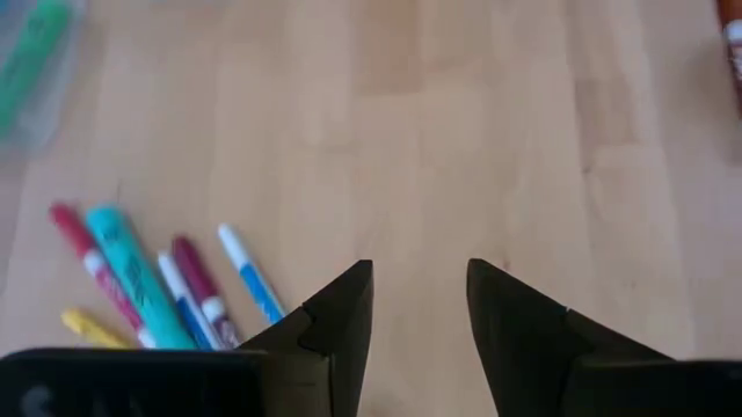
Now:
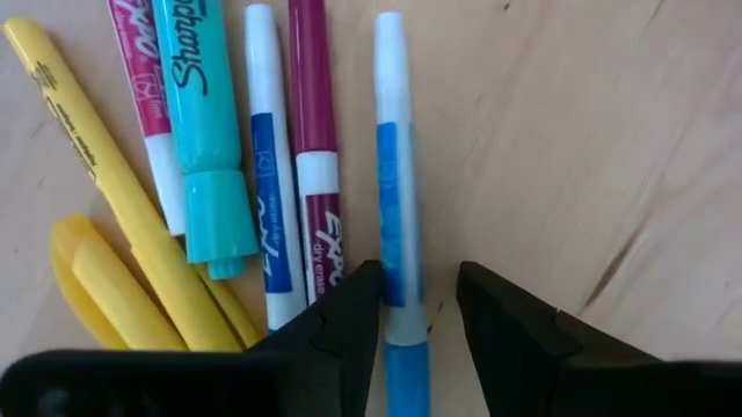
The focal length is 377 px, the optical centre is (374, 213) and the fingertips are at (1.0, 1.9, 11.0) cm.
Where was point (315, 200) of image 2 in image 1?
[217, 322]
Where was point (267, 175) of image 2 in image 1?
[193, 323]
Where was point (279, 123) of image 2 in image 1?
[189, 297]
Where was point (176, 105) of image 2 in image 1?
[143, 314]
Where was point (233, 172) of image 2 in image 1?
[177, 328]
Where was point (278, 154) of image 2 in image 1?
[194, 311]
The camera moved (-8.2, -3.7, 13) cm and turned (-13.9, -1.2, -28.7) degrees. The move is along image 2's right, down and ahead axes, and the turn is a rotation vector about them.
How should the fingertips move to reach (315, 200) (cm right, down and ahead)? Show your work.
Match in image 1: (217, 322)
Lens distortion: small
Corrected for the turn = (217, 322) rotated by (13.9, 1.2, 28.7) degrees = (218, 147)
Parallax in x = 218 - 315 = -97 px
Pixels from centre = 218 - 374 = -156 px
Depth = (focal length * move right - pixels from centre * move ahead) / parallax = (377 * (-8.2) - (-156) * 13) / (-97) = (-3091.4 - (-2028)) / (-97) = -1063.4 / (-97) = 11.0 cm
Right of the camera = (x - centre x) * depth / focal length = (315 - 374) * 11.0 / 377 = -1.7 cm
Down from the camera = (y - centre y) * depth / focal length = (200 - 213) * 11.0 / 377 = -0.4 cm
Offset = (right, down, depth) - fingertips = (-1.7, -0.4, 11.0) - (1.0, 1.9, 11.0) = (-2.7, -2.3, 0.0) cm
Between the fingers? no
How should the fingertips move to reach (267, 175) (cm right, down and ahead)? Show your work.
Match in image 1: (193, 323)
Lens distortion: small
Corrected for the turn = (193, 323) rotated by (13.9, 1.2, 28.7) degrees = (197, 137)
Parallax in x = 197 - 267 = -70 px
Pixels from centre = 197 - 374 = -177 px
Depth = (focal length * move right - pixels from centre * move ahead) / parallax = (377 * (-8.2) - (-177) * 13) / (-70) = (-3091.4 - (-2301)) / (-70) = -790.4 / (-70) = 11.3 cm
Right of the camera = (x - centre x) * depth / focal length = (267 - 374) * 11.3 / 377 = -3.2 cm
Down from the camera = (y - centre y) * depth / focal length = (175 - 213) * 11.3 / 377 = -1.1 cm
Offset = (right, down, depth) - fingertips = (-3.2, -1.1, 11.3) - (1.0, 1.9, 11.0) = (-4.2, -3.0, 0.3) cm
Between the fingers? no
